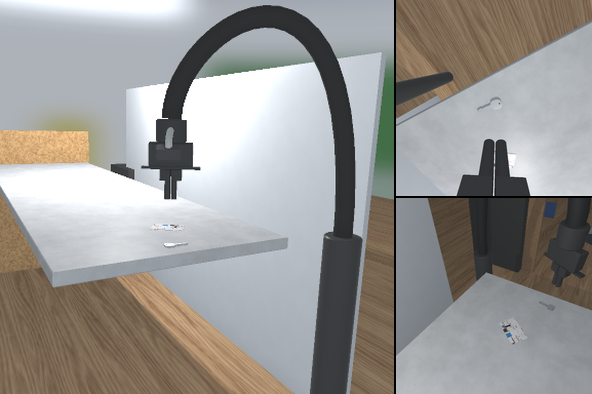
<question>I need to know which of pixel (572,147) and the key @ (492,105) is farther from the camera.
(A) pixel (572,147)
(B) the key @ (492,105)</question>
<answer>A</answer>
<question>Between the key @ (492,105) and pixel (577,90), what's the distance?
(A) 4.4cm
(B) 17.7cm
(C) 2.2cm
(D) 8.9cm</question>
<answer>B</answer>
<question>Give me the depth of pixel (577,90).
(A) 43.8cm
(B) 21.0cm</question>
<answer>B</answer>
<question>I need the depth offset of pixel (525,170) relative to pixel (557,99), please.
(A) 3.5cm
(B) 0.8cm
(C) 1.7cm
(D) 7.4cm</question>
<answer>D</answer>
<question>In this picture, how far from the camera is pixel (582,83)?
(A) 31.4cm
(B) 48.1cm
(C) 20.5cm
(D) 13.4cm</question>
<answer>C</answer>
<question>At what distance from the camera does pixel (474,116) appear?
(A) 47.7cm
(B) 23.8cm</question>
<answer>B</answer>
<question>please estimate depth for pixel (560,127)
(A) 14.0cm
(B) 24.1cm
(C) 8.2cm</question>
<answer>B</answer>
<question>need distance pixel (557,99) to pixel (474,116)
(A) 9.6cm
(B) 4.9cm
(C) 18.6cm</question>
<answer>C</answer>
